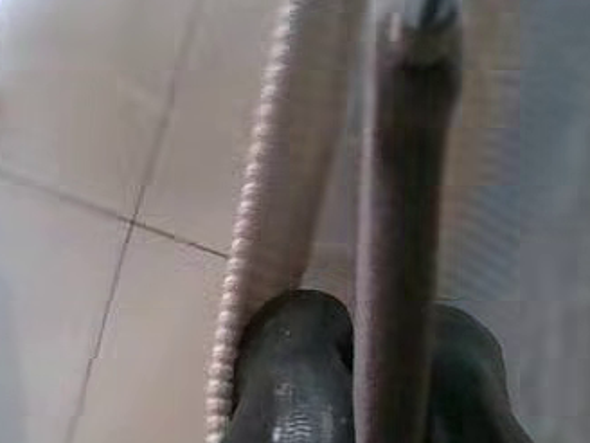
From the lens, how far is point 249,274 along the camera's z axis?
9.4 centimetres

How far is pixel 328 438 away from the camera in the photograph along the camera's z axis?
61mm

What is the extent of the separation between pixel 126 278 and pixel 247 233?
0.924 meters

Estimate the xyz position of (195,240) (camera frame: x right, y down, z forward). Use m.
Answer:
(-0.130, 0.026, 0.947)

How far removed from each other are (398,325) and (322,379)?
0.038 ft

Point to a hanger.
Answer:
(398, 238)

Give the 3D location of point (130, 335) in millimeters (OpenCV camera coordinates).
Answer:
(-223, 155, 971)

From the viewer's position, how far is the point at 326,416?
0.206ft

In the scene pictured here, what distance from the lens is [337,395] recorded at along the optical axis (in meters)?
0.065

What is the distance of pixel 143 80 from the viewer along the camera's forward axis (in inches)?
39.90

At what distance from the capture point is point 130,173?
100.5 centimetres

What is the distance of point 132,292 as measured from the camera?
979 mm

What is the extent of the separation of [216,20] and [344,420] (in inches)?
37.64

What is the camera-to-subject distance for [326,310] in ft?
0.271
